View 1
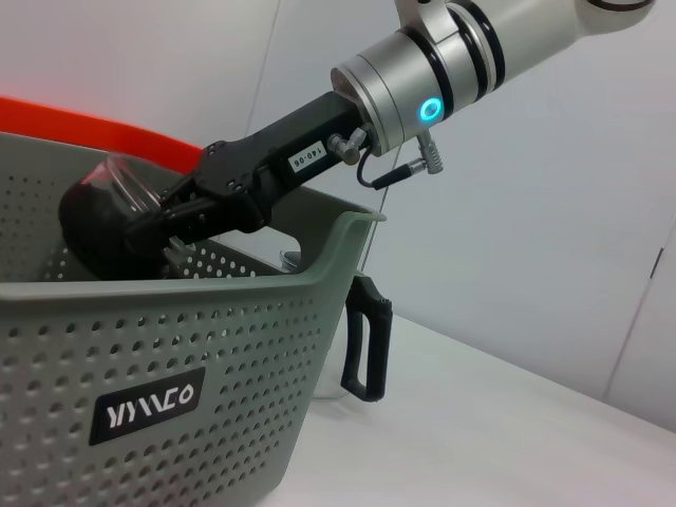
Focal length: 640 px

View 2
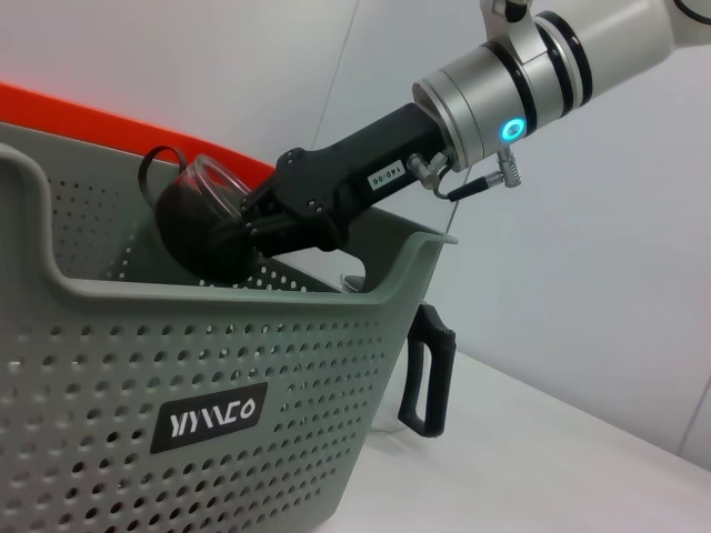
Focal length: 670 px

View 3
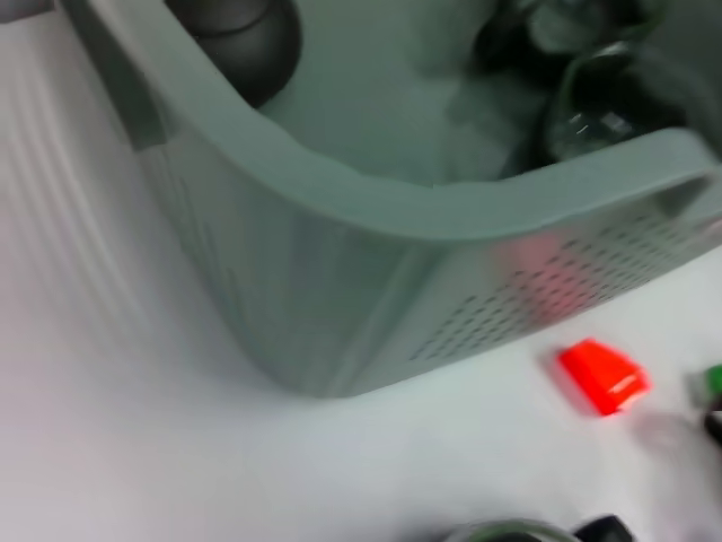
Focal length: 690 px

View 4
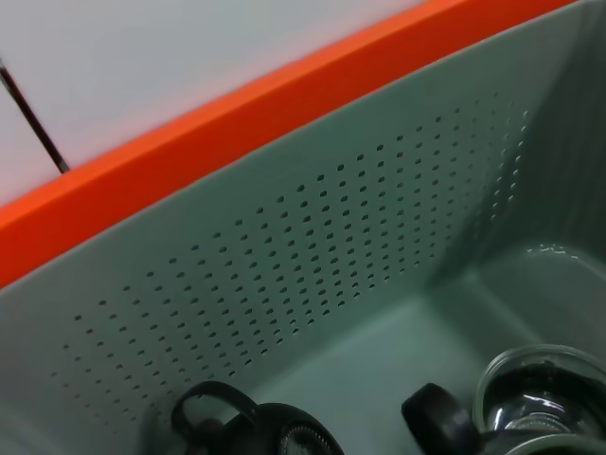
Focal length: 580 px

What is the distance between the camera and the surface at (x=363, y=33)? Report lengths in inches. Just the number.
8.4

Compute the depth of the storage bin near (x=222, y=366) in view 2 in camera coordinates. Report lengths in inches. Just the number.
10.7

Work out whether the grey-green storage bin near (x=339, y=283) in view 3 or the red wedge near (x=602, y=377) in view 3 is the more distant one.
red wedge

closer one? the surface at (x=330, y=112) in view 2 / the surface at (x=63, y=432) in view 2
surface at (x=63, y=432) in view 2

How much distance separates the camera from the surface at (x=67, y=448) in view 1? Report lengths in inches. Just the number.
9.6

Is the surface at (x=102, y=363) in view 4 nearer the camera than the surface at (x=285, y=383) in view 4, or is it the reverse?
surface at (x=102, y=363) in view 4

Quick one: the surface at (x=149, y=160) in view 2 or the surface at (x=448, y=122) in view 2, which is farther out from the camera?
surface at (x=149, y=160) in view 2

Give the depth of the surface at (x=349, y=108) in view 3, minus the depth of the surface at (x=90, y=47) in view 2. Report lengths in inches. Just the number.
-4.6

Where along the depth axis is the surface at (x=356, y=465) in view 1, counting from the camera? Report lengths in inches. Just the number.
19.4

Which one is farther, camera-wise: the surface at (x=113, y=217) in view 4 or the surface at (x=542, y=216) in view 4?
surface at (x=542, y=216) in view 4

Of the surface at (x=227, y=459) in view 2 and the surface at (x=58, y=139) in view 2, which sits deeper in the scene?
surface at (x=58, y=139) in view 2

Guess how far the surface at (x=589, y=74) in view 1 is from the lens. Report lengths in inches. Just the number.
33.8

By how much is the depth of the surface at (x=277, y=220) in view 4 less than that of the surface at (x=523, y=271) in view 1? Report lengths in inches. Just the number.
26.4

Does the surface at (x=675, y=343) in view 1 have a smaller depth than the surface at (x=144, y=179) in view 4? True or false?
false

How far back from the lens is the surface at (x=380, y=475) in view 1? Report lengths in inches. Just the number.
19.2

